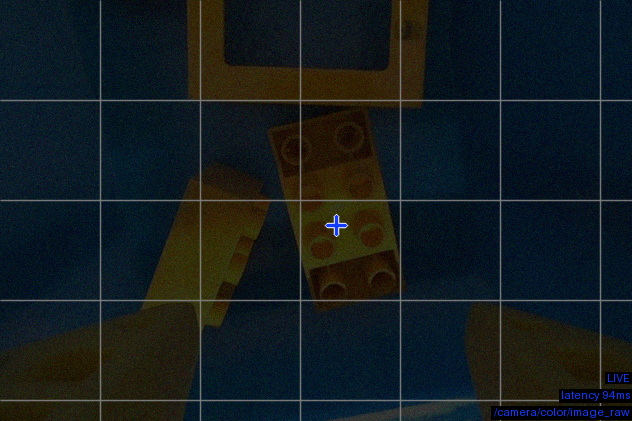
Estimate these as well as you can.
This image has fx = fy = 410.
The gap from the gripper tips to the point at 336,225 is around 43 mm.
